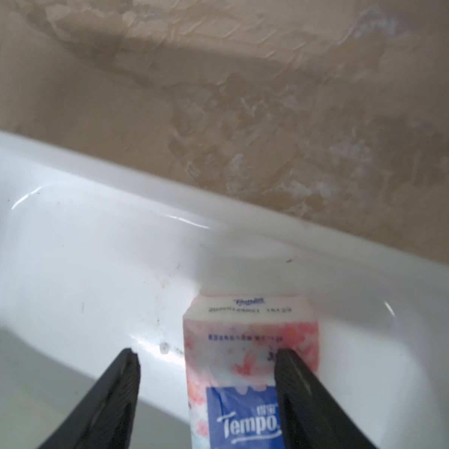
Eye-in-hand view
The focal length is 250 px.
The lateral shift required before the jaws line up with the white storage box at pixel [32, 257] is 4.2 inches left.
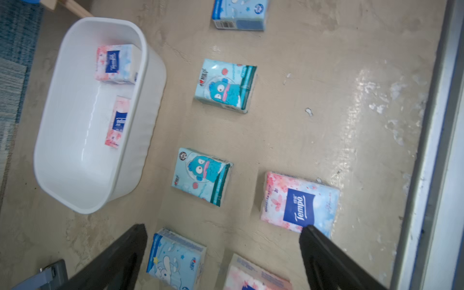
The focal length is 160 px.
The lateral shift required before the jaws line up with the white storage box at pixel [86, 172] is 9.3 inches left.
